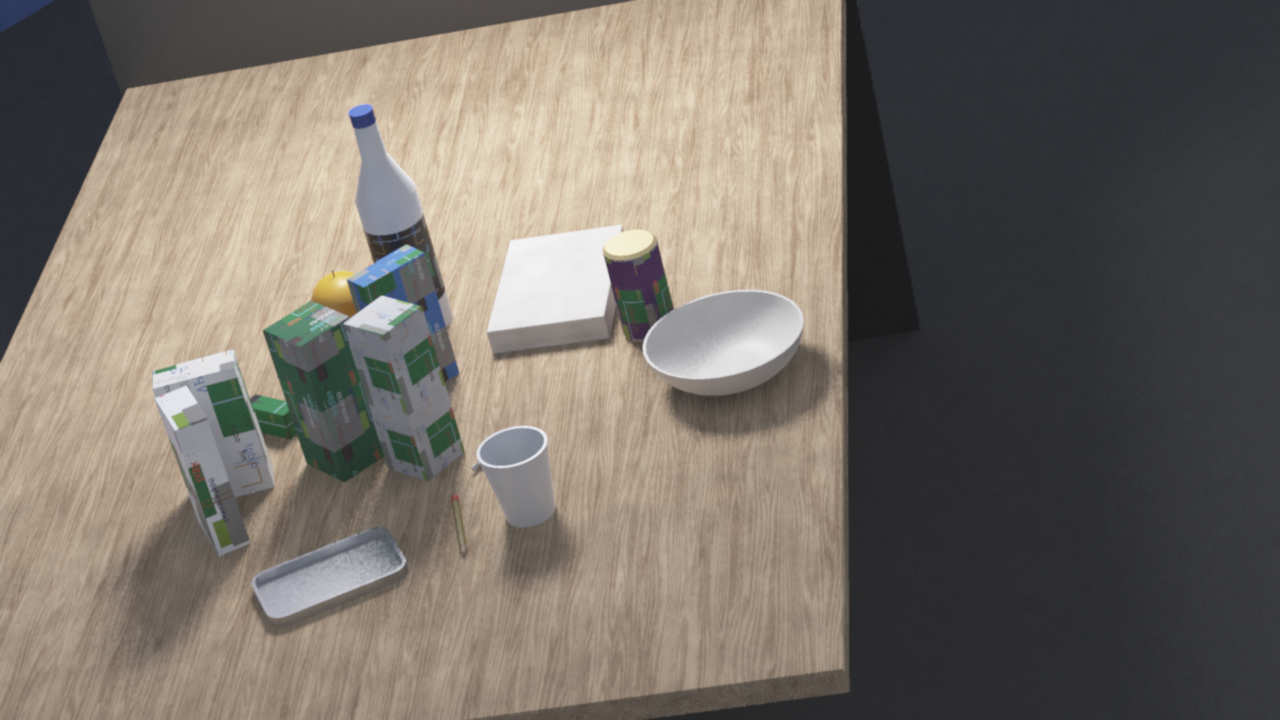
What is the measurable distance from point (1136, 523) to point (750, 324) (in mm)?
881

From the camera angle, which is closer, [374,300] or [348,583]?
[348,583]

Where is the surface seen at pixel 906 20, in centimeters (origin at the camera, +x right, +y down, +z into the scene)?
(50.9, -64.8, 552.1)

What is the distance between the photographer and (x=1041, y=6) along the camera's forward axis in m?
5.447

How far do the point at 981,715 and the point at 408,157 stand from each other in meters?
1.095

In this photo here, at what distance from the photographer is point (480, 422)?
336.8 centimetres

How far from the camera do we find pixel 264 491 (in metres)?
3.342

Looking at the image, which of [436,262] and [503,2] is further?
[503,2]

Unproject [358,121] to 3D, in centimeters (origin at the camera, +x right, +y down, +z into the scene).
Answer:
(-33.5, -28.3, 343.7)

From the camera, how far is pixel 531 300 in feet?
11.551

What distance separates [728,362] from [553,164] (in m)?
0.637

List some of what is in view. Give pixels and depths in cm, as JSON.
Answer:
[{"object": "cup", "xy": [519, 474], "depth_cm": 311.5}, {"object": "can", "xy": [637, 281], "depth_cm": 339.2}]

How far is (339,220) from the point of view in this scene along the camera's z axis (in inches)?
152.99

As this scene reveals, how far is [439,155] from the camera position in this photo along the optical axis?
13.084ft

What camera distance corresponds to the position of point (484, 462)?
10.252 ft

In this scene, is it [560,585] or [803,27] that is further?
[803,27]

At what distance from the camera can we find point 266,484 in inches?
131.53

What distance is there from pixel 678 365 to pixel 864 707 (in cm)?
67.9
